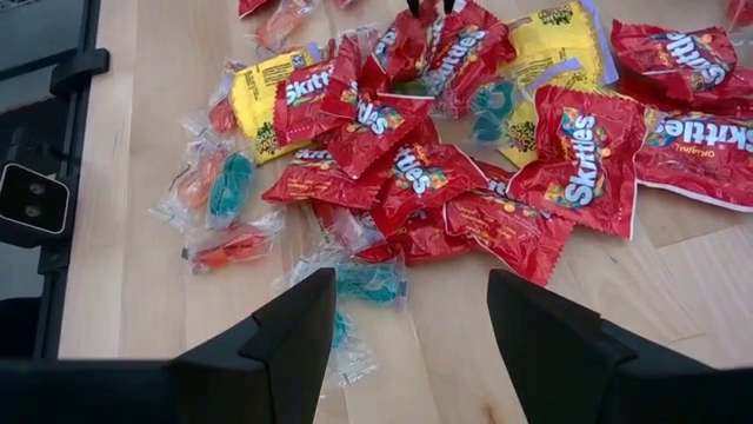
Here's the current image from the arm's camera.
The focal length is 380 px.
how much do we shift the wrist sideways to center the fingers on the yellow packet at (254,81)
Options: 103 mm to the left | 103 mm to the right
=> 103 mm to the left
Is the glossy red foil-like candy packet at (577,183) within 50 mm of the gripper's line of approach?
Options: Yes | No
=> No
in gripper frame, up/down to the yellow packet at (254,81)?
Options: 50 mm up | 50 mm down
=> 50 mm up
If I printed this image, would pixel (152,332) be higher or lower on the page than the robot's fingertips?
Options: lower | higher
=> lower
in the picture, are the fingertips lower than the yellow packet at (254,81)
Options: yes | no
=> yes
